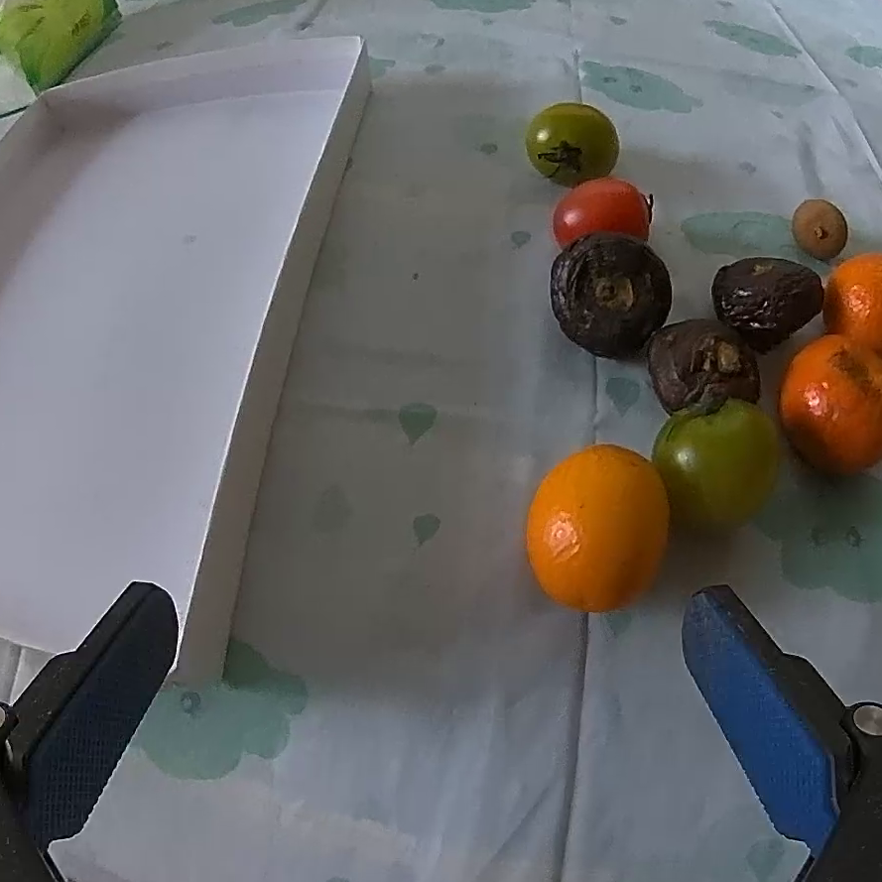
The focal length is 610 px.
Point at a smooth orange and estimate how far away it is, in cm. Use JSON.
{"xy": [599, 516], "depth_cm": 13.4}
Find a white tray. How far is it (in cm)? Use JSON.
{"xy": [54, 422], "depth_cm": 19.0}
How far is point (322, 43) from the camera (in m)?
0.261
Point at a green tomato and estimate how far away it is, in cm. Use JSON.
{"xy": [714, 461], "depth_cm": 14.0}
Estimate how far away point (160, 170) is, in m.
0.258
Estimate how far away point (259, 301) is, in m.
0.210
